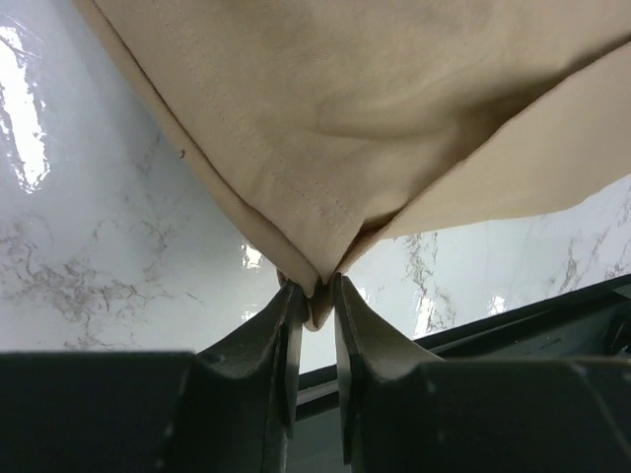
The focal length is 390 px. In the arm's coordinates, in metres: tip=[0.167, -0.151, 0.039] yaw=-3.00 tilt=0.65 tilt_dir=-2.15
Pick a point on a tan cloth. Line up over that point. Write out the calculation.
Tan cloth: at (347, 123)
Spot straight below the gripper: (316, 286)
Gap right in the picture ≈ 0.029 m
Gap up in the picture ≈ 0.055 m
Picture right, in the arm's axes = (cos(yaw), sin(yaw)) = (cos(-3.00), sin(-3.00)) = (-0.990, -0.141)
Picture up, in the arm's axes = (-sin(yaw), cos(yaw)) = (0.141, -0.990)
Move = gap right * picture right + gap up * picture up = 0.029 * (-0.990, -0.141) + 0.055 * (0.141, -0.990) = (-0.021, -0.059) m
New position = tip + move = (0.167, -0.151) + (-0.021, -0.059) = (0.146, -0.210) m
Distance to move = sqrt((-0.021)^2 + (-0.059)^2) = 0.063 m
Lined up already (within 0.02 m)? 0.063 >= 0.02, so no
